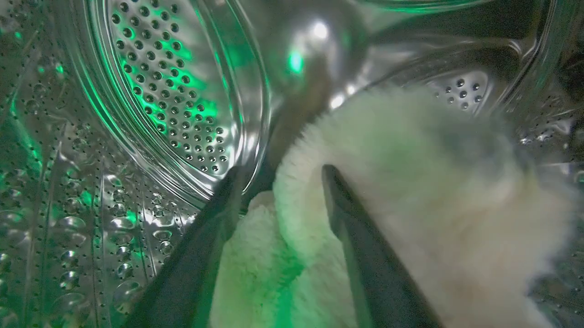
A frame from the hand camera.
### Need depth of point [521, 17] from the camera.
22.1 cm

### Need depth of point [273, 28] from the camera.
22.9 cm

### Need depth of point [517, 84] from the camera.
24.4 cm

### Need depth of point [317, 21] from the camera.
22.9 cm

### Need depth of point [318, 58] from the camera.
24.5 cm

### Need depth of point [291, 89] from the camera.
25.6 cm

